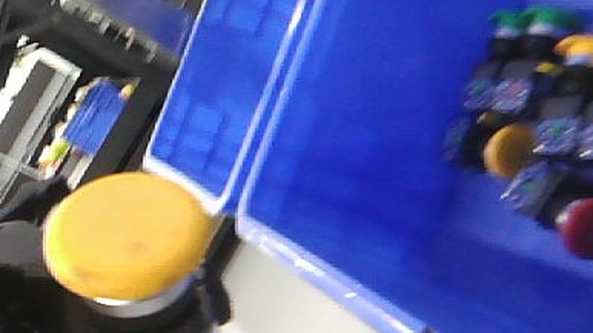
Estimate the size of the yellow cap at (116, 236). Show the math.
True span ≈ 3.8 cm
Endpoints: (45, 236), (209, 236)
Apparent span = 209 − 45 = 164 px
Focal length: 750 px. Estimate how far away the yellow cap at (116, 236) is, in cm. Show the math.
Distance from the camera = focal length × true span / apparent span = 750 × 3.8 / 164 = 17.4 cm
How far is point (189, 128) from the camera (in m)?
1.00
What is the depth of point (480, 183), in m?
0.57
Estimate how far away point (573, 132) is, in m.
0.46
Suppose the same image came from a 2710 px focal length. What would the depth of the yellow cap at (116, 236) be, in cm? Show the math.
Distance from the camera = focal length × true span / apparent span = 2710 × 3.8 / 164 = 62.8 cm
